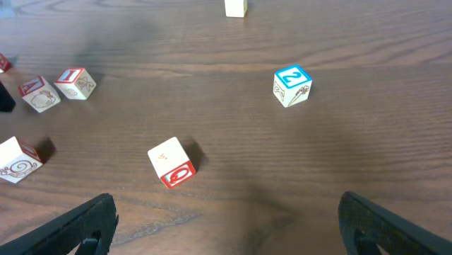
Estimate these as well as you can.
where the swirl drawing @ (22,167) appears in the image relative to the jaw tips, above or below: Above.
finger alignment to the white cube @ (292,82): Right 7.0 centimeters, then up 1.4 centimeters.
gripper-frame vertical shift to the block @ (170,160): Down 4.2 centimeters.
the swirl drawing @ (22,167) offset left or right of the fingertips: Left 20.8 centimeters.
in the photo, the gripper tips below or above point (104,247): Above.
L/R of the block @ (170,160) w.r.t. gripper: Left.
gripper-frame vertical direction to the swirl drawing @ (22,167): Down.
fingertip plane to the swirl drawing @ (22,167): 12.2 centimeters.
